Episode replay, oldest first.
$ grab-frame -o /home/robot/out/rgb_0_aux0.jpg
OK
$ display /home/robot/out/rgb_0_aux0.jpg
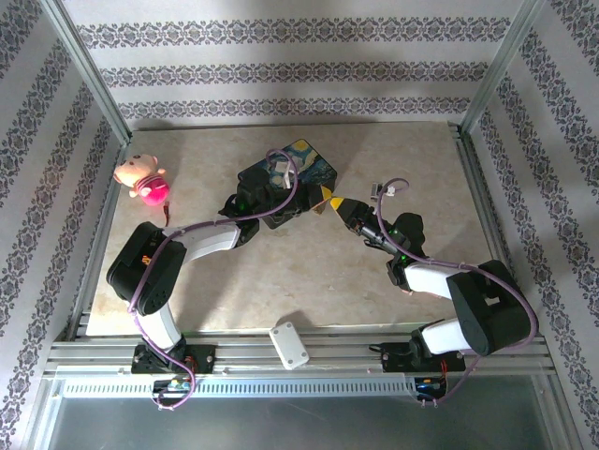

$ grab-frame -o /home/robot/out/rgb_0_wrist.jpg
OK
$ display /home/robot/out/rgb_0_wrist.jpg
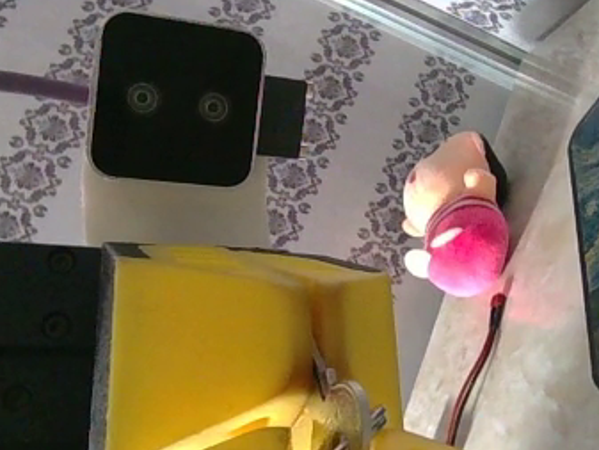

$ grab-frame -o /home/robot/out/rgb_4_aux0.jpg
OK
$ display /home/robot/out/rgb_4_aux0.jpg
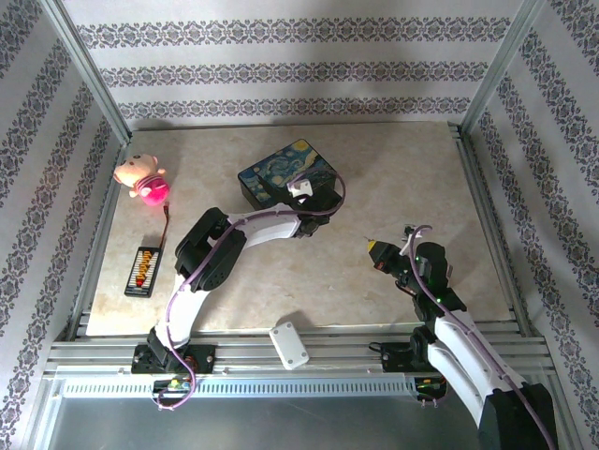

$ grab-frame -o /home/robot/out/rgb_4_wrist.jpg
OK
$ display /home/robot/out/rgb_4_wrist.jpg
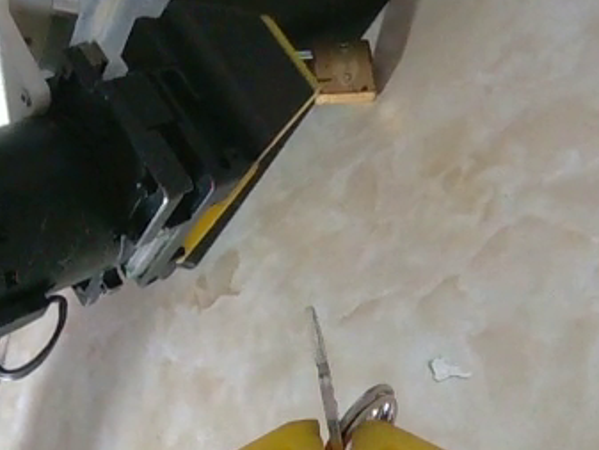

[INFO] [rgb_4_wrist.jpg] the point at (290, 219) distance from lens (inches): 12.7
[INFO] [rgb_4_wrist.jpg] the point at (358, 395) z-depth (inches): 9.9
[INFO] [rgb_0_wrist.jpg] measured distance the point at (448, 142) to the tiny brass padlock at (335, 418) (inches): 24.3
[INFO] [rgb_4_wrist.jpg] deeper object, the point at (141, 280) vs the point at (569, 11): point at (141, 280)
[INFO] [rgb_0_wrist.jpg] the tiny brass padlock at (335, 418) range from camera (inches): 3.9
